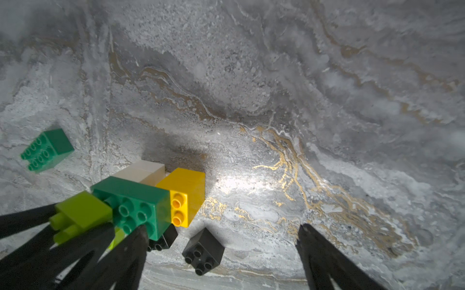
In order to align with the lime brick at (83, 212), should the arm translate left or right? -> left
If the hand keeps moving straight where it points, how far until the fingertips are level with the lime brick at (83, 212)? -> about 2.1 cm
